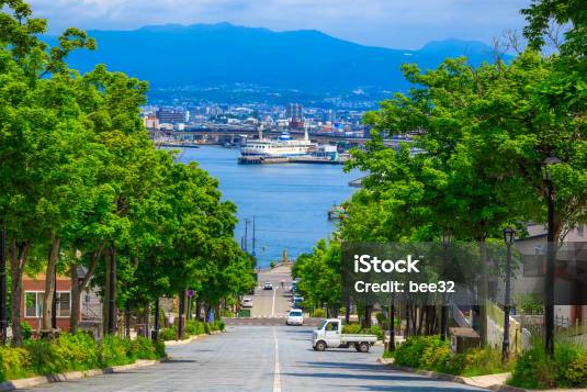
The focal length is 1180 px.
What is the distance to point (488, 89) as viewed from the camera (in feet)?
140

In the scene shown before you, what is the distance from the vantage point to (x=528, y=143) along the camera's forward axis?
34.5 metres

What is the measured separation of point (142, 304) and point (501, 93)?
3972 cm

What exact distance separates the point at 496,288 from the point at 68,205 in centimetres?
4080

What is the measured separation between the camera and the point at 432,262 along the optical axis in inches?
2137

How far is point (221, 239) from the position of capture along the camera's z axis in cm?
7183

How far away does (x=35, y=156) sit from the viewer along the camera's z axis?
101 ft

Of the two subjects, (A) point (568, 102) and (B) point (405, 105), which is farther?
(B) point (405, 105)

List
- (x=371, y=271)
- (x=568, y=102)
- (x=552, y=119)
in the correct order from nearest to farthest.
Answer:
(x=568, y=102)
(x=552, y=119)
(x=371, y=271)

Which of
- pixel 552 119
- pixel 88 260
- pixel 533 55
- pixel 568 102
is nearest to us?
pixel 568 102

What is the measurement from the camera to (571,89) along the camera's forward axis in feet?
74.0

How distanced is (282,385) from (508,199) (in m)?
10.5

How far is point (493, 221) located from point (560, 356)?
12001mm

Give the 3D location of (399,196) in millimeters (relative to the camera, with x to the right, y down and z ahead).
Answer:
(3955, 0, 43733)

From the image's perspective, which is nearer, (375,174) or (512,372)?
(512,372)

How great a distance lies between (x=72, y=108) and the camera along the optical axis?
36123mm

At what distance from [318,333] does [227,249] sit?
1030cm

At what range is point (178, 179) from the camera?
200 feet

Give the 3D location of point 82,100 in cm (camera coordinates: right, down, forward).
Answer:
(-800, -363, 4458)

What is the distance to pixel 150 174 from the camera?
50.1 meters

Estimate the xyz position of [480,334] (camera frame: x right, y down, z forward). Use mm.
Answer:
(7045, 5222, 44472)

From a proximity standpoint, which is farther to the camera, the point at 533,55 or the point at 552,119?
the point at 533,55

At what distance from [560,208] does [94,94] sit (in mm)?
18041
